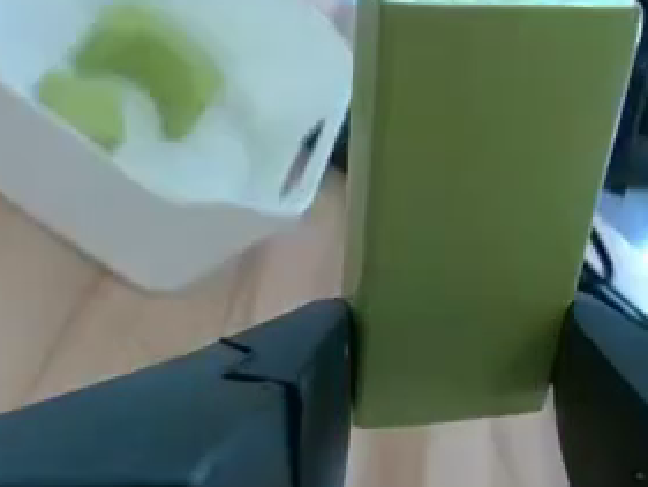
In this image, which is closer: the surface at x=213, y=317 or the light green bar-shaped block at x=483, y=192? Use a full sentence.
Between the surface at x=213, y=317 and the light green bar-shaped block at x=483, y=192, the one that comes first in depth is the light green bar-shaped block at x=483, y=192.
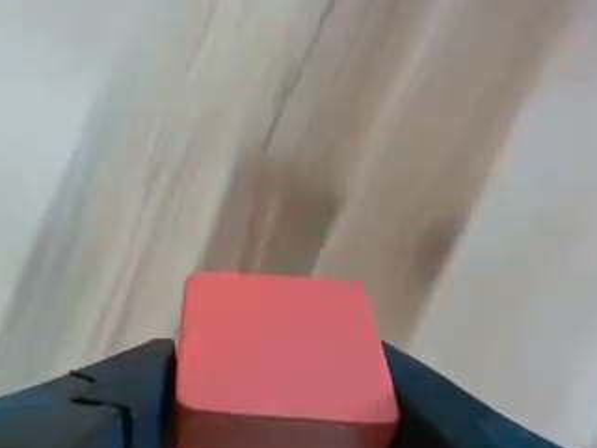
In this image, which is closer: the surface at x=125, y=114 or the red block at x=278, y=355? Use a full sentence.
Between the surface at x=125, y=114 and the red block at x=278, y=355, the one that comes first in depth is the red block at x=278, y=355.
